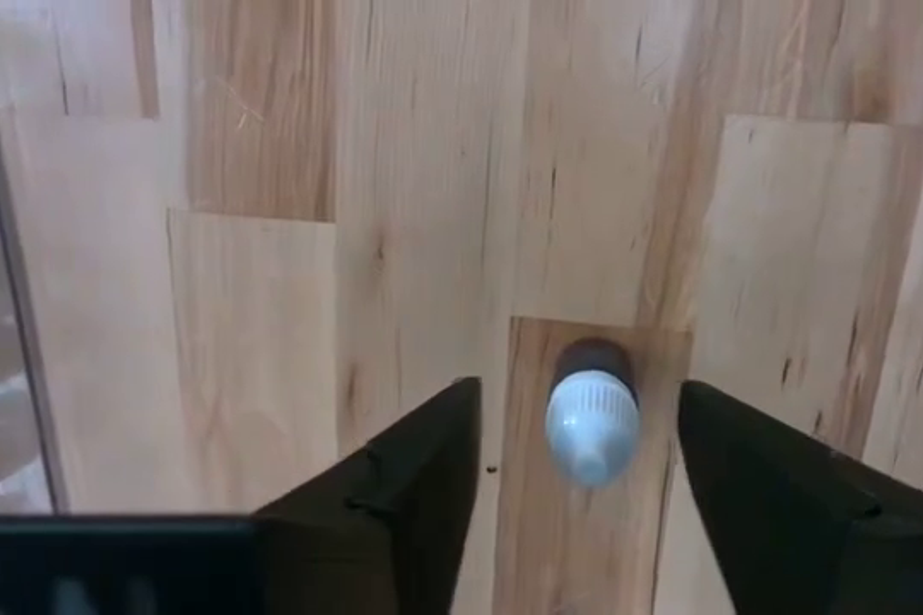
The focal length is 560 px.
Operator: What gripper opening do I need for the white cap? I need it in cm.
Robot: 1.8
